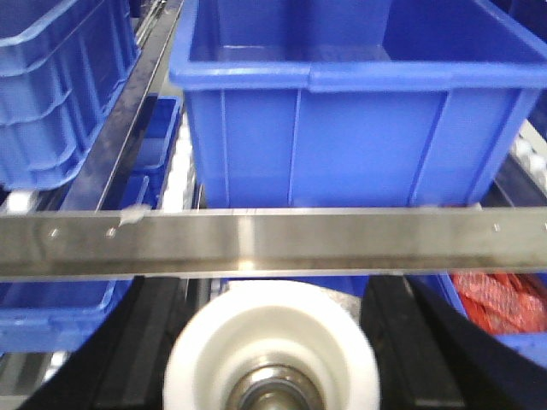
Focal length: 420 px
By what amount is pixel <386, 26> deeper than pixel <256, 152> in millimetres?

The camera's distance to pixel <386, 26> is greater than its distance to pixel <256, 152> by 311 mm.

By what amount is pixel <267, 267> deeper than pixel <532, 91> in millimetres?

The camera's distance to pixel <267, 267> is greater than its distance to pixel <532, 91> by 75 mm.

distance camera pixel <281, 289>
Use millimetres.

The z-distance from the camera to pixel <281, 289> is 107 mm.

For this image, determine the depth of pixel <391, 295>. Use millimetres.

From the look of it, pixel <391, 295> is 105 mm from the camera.

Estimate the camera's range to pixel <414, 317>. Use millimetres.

Pixel <414, 317> lies at roughly 97 mm from the camera.

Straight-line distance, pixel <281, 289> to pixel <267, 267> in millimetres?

Between pixel <281, 289> and pixel <267, 267>, the distance is 369 mm.

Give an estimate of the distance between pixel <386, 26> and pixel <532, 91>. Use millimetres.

Measured in 3D, the distance from pixel <386, 26> to pixel <532, 91> is 385 mm.

